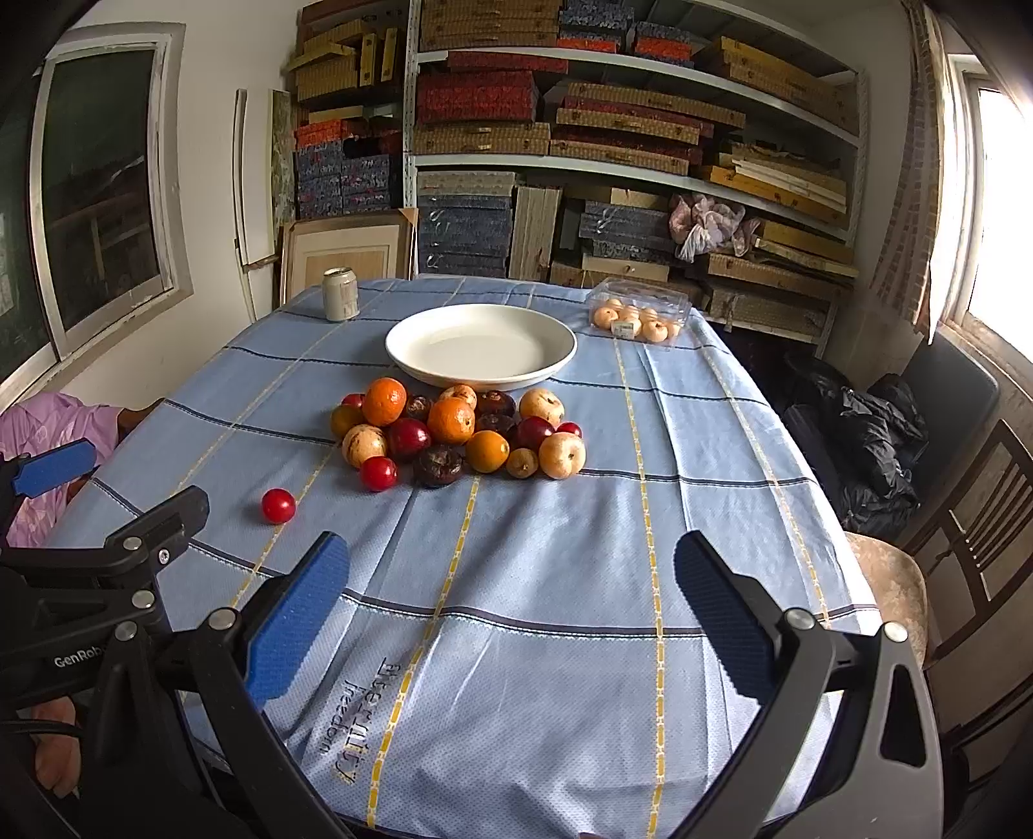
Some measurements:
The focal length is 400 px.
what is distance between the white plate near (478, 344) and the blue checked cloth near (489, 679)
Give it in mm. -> I'd say 453 mm.
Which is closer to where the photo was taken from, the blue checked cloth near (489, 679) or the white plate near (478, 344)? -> That's the blue checked cloth.
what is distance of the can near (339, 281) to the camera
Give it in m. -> It's 0.609 m away.
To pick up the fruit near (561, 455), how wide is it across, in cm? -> About 4.4 cm.
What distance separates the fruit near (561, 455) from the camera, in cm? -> The depth is 34.7 cm.
